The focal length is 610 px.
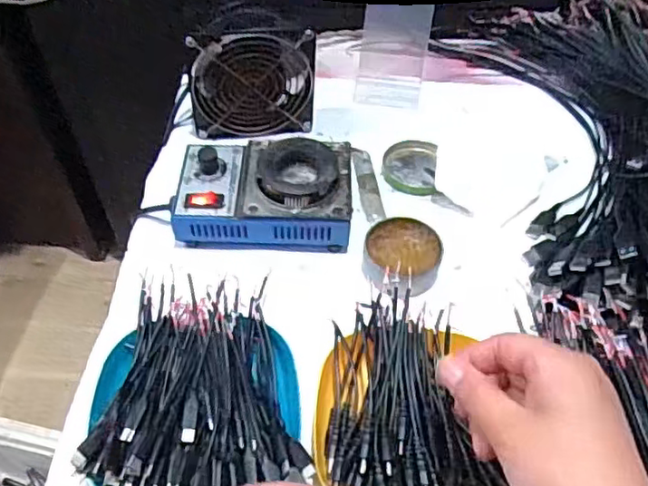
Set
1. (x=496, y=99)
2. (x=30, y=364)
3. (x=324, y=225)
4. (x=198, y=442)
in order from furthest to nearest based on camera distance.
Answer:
(x=30, y=364)
(x=496, y=99)
(x=324, y=225)
(x=198, y=442)

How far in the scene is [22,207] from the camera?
3.630 ft

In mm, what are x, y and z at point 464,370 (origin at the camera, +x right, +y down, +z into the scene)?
(77, 70, 341)

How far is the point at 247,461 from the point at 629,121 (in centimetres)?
48.5

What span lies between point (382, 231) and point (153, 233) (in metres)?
0.204

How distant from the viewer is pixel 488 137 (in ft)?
1.982

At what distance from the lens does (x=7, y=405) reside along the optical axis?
98.8 cm

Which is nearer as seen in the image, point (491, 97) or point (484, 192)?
point (484, 192)

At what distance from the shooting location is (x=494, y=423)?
1.023 ft

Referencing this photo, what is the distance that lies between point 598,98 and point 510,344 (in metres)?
0.411

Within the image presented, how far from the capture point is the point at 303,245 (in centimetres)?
52.4

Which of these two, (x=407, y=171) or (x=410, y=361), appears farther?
(x=407, y=171)

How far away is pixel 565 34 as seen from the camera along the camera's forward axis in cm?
69.0

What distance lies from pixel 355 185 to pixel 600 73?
0.309m

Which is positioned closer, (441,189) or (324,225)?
(324,225)

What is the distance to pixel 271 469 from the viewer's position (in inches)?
14.85

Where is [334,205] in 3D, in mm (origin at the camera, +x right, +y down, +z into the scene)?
(9, -31, 511)

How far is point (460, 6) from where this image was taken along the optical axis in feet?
2.369

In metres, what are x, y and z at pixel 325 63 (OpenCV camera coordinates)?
(0.002, -0.199, 0.680)

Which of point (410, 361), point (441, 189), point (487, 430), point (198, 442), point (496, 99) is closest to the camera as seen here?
point (487, 430)

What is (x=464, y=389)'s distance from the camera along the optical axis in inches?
13.23

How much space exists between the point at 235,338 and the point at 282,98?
0.874 ft

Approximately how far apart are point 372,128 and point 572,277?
0.248m
